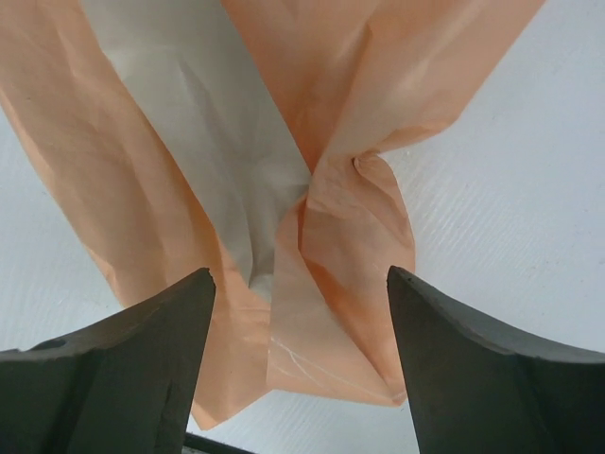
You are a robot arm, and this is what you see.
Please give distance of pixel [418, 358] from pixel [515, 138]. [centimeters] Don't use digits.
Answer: sixteen centimetres
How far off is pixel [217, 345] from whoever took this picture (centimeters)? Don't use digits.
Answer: twenty centimetres
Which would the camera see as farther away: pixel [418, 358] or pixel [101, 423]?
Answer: pixel [418, 358]
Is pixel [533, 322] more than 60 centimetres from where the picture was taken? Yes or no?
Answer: no
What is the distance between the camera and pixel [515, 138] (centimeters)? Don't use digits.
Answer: twenty-one centimetres
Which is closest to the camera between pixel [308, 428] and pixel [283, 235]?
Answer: pixel [283, 235]
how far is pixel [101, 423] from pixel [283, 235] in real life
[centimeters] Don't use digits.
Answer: ten centimetres
